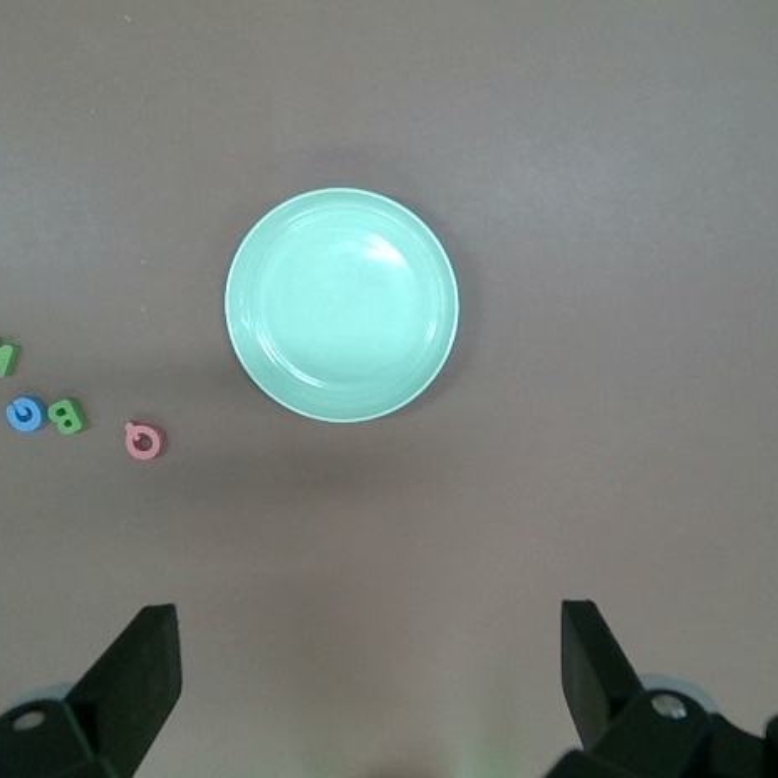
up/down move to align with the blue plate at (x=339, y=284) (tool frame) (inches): up 3.7
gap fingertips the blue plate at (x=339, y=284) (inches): 17.0
